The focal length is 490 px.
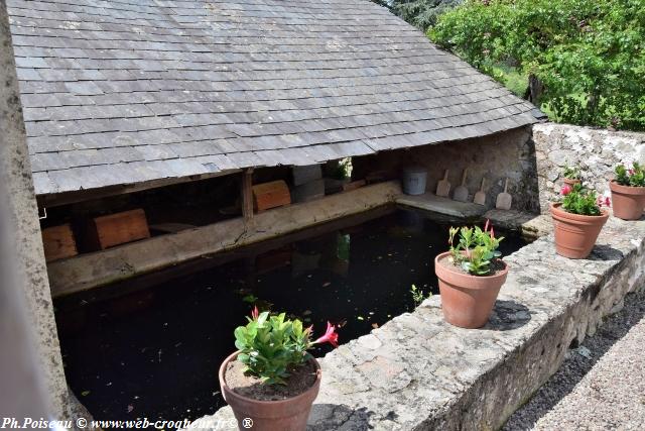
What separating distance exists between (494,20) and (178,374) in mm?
8661

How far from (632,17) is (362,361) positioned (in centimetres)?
767

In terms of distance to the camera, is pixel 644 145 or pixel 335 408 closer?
pixel 335 408

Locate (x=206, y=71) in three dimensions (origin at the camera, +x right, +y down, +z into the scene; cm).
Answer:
(-156, -194, 665)

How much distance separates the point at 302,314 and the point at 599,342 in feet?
9.70

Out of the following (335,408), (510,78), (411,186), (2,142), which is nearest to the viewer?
(2,142)

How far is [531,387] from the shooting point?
3824 millimetres

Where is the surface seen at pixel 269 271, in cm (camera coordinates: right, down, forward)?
(-72, 76, 674)

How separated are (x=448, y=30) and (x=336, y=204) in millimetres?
4739

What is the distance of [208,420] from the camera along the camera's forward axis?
9.23ft

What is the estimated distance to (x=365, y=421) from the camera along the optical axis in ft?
9.07

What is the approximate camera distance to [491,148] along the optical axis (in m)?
9.08

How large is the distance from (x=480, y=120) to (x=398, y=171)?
268 centimetres

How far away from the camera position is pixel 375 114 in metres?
7.06

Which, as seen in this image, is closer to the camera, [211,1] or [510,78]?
[211,1]

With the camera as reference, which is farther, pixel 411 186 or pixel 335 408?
pixel 411 186

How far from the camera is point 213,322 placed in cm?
539

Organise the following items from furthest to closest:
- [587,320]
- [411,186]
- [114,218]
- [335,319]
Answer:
[411,186] > [114,218] > [335,319] > [587,320]

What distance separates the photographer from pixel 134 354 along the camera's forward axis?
4.79 metres

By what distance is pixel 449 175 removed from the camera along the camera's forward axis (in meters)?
9.87

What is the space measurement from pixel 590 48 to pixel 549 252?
15.0 feet

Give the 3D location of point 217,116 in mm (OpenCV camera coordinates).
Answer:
(-1235, -1159, 5801)

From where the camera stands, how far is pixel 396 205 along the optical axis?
9.83 meters
